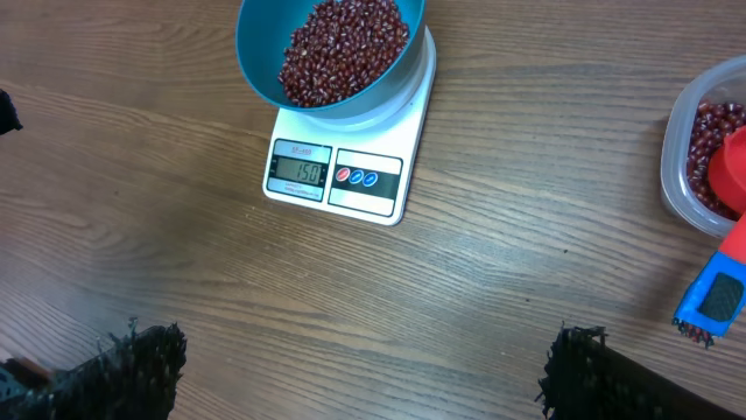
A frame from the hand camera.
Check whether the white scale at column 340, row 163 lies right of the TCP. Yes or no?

No.

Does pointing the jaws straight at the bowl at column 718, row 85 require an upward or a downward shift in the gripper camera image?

Up.

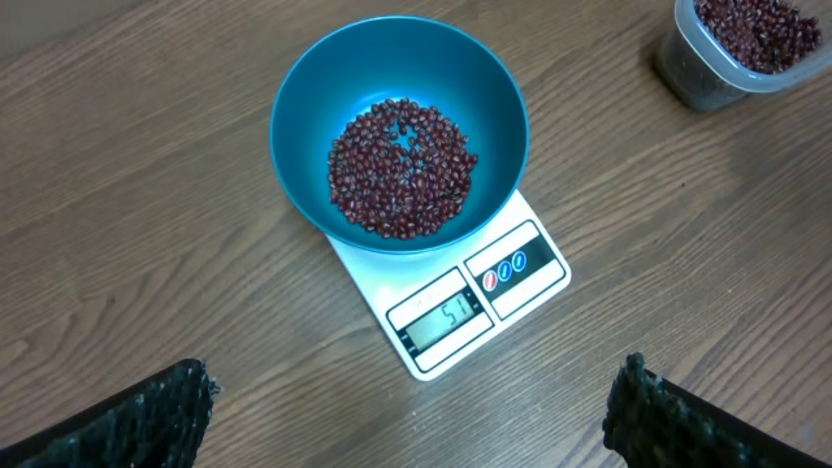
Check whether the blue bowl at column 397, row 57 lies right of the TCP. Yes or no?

No.

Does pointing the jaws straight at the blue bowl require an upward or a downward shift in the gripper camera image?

Up.

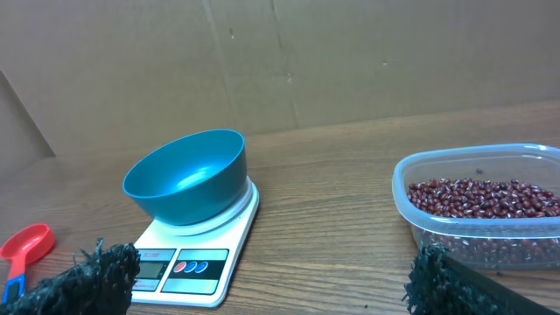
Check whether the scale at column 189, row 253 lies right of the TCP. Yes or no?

No.

